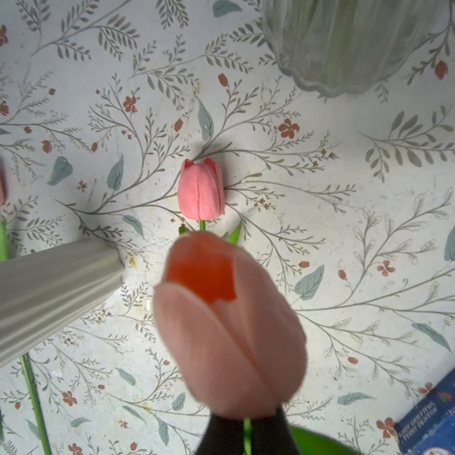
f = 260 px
the pink tulip at pixel (200, 181) width (real) - 1.3 inches
the pink tulip at pixel (200, 181) ↔ the blue book at pixel (433, 416) distance - 9.6 inches
the pink tulip at pixel (200, 181) depth value - 7.2 inches
the blue book depth - 7.7 inches
